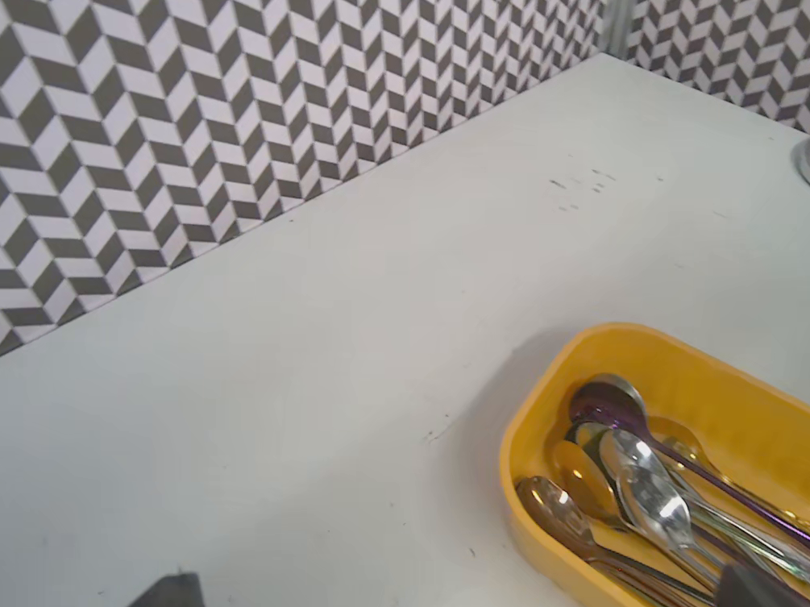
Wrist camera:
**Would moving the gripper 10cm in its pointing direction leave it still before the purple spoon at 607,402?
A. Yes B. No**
A. Yes

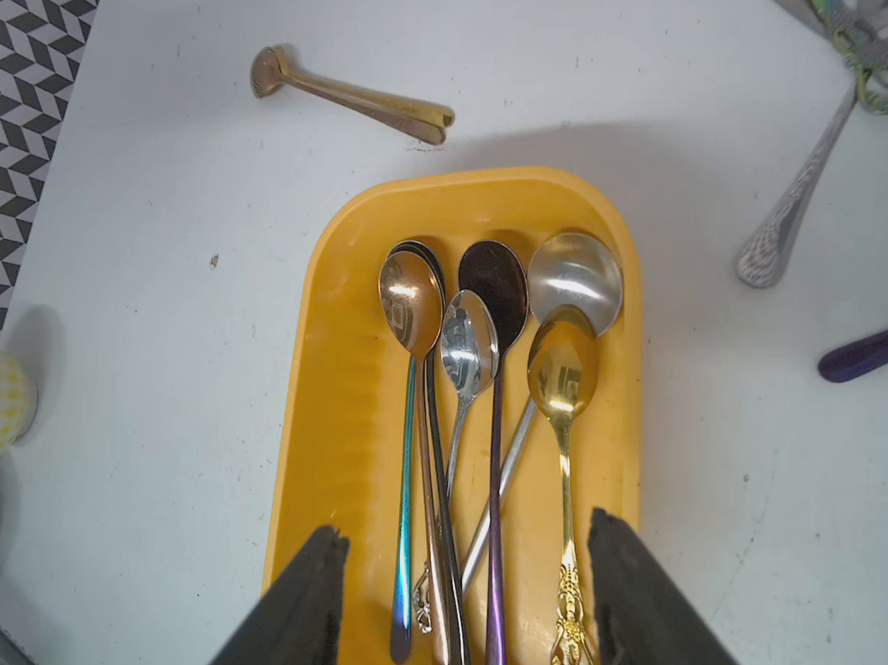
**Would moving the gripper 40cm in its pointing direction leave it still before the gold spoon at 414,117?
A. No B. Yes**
A. No

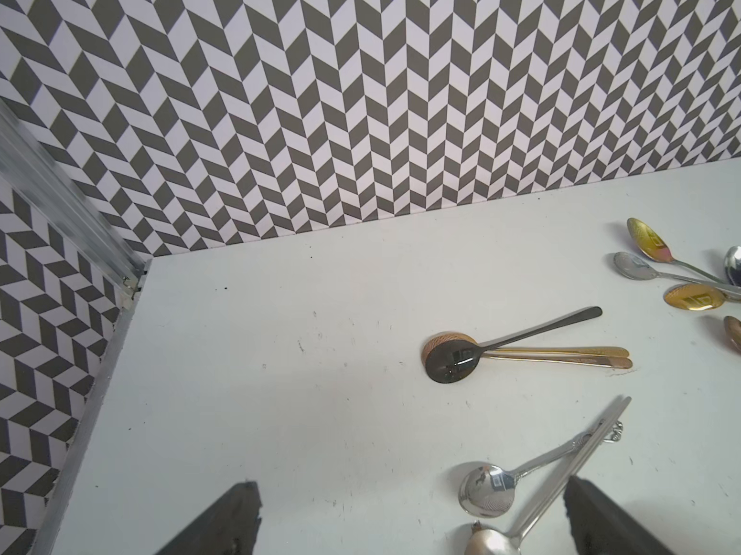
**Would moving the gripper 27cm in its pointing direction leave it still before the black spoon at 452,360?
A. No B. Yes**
A. No

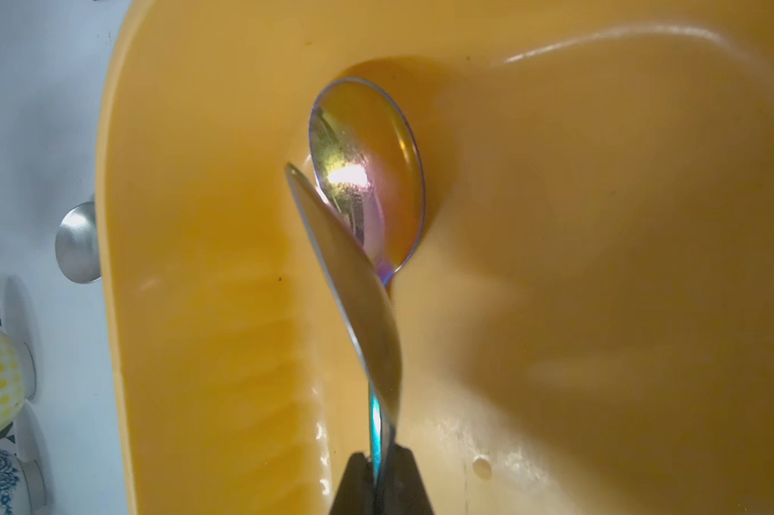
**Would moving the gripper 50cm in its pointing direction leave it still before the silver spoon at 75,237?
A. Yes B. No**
B. No

